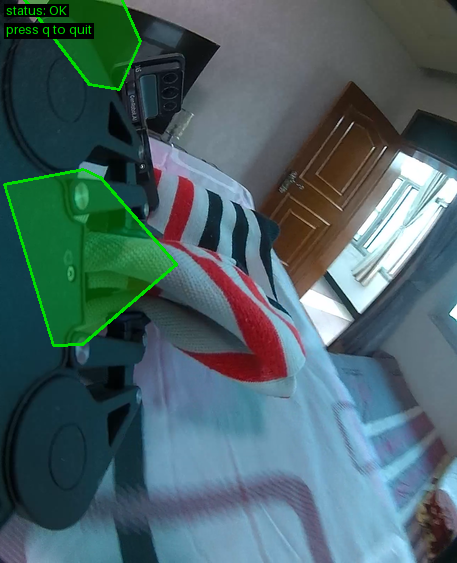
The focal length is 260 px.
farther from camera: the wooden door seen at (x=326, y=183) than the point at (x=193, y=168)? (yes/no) yes
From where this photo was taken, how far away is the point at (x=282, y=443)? 0.212 meters
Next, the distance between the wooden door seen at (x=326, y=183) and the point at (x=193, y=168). 1.550 meters
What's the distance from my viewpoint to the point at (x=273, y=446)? 0.206 meters
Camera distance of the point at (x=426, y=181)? 2.470 meters
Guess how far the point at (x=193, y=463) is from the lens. 0.158 meters
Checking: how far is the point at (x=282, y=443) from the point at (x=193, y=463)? 0.101 meters
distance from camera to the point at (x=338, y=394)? 0.314 meters
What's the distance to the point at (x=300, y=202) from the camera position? 1.972 meters
